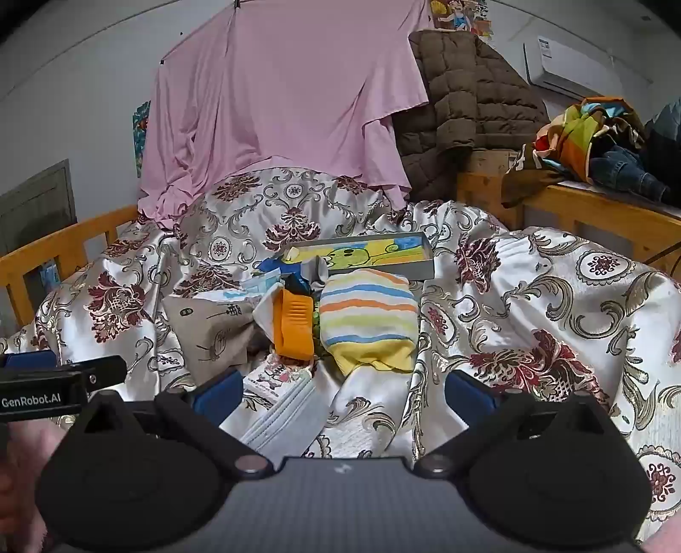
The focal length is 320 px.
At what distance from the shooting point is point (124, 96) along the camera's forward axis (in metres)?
1.025

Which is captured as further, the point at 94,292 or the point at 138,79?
the point at 138,79

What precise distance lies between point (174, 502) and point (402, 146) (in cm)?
111.0

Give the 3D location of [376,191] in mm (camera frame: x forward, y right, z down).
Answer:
(1005, 104, -347)

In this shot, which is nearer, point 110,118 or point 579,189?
point 579,189

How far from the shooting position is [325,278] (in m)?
0.458

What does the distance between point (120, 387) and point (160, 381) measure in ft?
0.189

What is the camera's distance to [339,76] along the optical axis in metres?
1.103

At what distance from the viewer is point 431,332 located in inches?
14.94

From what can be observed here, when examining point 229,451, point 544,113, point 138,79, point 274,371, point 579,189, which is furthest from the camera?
point 138,79

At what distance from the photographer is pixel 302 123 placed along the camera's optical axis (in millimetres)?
1164

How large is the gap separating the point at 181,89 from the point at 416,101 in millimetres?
1016

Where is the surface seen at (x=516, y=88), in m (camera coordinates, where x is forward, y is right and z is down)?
(0.795, 0.595, -0.717)

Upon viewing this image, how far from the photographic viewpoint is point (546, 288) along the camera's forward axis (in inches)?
14.37

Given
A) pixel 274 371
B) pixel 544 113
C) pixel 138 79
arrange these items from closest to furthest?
pixel 274 371 < pixel 544 113 < pixel 138 79

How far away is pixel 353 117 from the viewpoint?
3.792 feet

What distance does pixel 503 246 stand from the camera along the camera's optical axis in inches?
18.72

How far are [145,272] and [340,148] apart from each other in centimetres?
94.5

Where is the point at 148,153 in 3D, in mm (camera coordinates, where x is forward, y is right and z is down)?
(1103, -875, -634)

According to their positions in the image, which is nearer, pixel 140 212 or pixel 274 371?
pixel 274 371

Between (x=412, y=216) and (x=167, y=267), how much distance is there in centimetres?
69.1

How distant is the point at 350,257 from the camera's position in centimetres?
73.8

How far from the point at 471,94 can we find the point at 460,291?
25.76 inches
